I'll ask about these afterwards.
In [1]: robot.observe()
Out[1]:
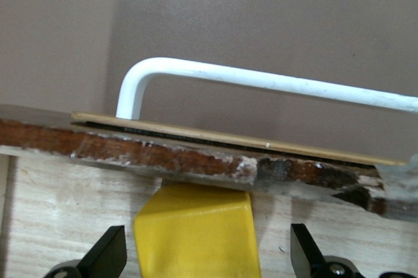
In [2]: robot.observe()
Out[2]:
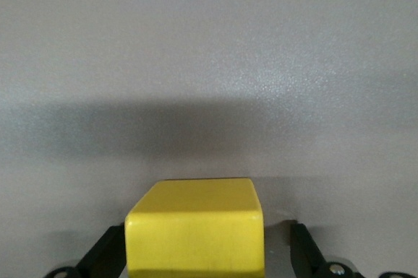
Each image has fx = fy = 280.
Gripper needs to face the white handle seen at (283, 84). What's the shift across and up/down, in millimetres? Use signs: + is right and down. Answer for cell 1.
(36, -83)
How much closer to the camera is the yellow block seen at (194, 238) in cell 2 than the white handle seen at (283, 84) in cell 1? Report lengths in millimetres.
24
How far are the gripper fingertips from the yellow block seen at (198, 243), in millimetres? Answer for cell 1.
57
